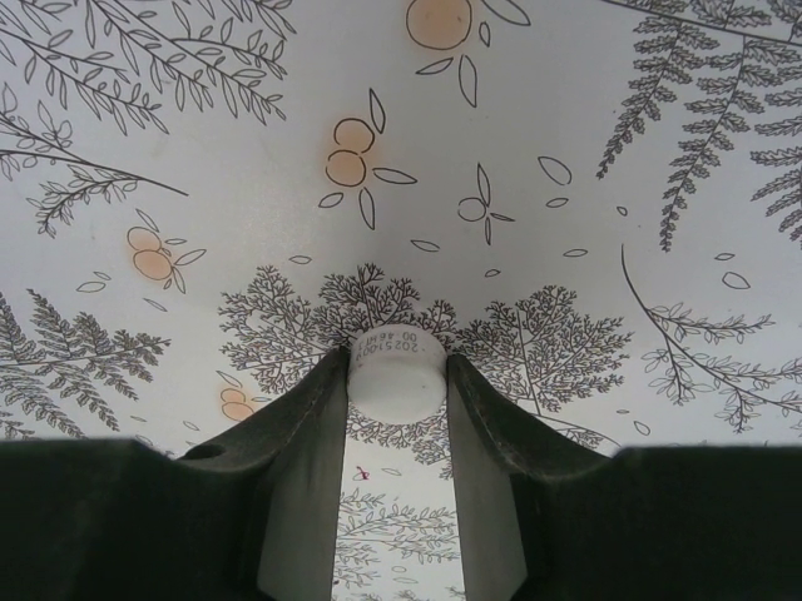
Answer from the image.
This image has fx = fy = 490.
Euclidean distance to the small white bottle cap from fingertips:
0.014 m
